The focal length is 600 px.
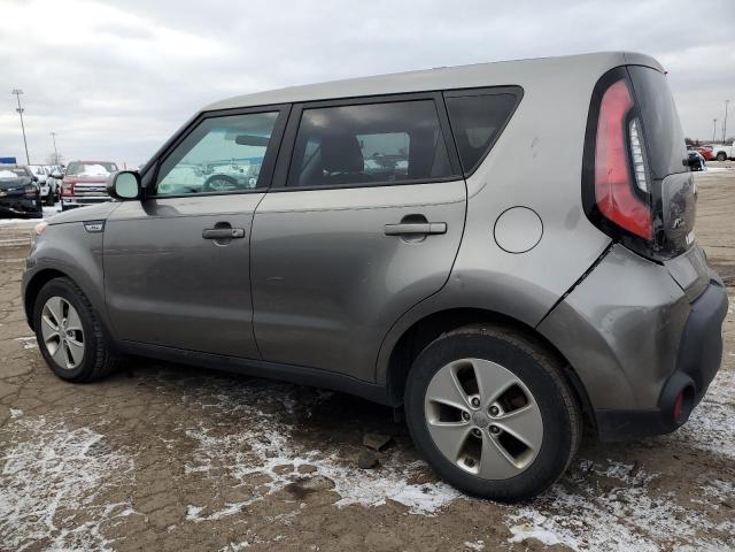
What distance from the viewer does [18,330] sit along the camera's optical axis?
5.41m

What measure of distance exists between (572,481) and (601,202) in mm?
1232

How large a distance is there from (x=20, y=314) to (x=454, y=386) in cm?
524

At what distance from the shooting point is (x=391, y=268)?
250cm

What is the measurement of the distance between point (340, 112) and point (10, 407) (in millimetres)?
2647

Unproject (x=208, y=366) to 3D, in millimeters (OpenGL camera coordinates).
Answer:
(-866, -491, -3293)

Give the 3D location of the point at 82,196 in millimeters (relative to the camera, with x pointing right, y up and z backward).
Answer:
(-8088, 2262, -17141)

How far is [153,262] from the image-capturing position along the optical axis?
10.8 ft

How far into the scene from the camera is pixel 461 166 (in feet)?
8.01

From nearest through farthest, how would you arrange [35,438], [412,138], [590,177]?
[590,177] < [412,138] < [35,438]

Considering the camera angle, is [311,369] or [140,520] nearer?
[140,520]

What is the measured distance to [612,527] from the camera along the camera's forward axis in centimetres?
226

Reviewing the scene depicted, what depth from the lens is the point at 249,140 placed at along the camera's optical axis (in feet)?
10.3

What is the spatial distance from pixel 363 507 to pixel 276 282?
1074 mm

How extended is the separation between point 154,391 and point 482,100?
2.68 metres

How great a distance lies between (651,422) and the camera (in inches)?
84.5

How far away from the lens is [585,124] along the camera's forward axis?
2203mm

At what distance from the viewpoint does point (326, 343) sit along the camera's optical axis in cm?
276

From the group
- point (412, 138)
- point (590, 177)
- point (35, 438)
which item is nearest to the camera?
point (590, 177)

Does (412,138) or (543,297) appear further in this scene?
(412,138)

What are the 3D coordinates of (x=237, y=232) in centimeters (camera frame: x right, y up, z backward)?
(-64, 21, -296)

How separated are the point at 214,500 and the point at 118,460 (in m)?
0.67

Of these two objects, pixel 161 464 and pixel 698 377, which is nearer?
pixel 698 377
